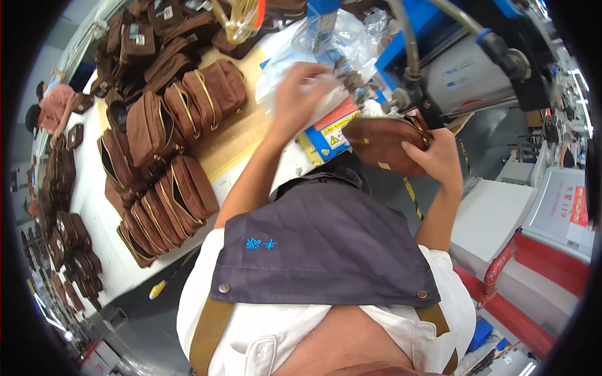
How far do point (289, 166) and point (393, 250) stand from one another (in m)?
0.388

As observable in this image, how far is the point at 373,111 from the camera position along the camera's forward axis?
1.035 ft

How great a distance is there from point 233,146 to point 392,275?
0.520 m

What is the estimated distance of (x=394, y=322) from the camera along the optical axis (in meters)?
0.122

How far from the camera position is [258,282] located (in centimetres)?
17.4

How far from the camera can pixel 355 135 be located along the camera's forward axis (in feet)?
1.259

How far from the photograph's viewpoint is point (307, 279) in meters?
0.175

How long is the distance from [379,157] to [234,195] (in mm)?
298

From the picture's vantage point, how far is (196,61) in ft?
1.559

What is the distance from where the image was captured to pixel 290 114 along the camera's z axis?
27.0cm

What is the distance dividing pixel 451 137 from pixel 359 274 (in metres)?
0.258

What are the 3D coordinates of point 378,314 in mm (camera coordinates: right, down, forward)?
(64, 119, 134)

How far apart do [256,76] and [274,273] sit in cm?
54.8

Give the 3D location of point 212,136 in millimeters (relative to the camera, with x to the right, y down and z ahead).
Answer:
(-284, -137, 525)

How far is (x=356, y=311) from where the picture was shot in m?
0.157

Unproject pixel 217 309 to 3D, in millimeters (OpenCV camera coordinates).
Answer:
(-94, 135, 156)

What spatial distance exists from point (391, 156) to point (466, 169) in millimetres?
1647

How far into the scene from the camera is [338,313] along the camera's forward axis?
155 millimetres
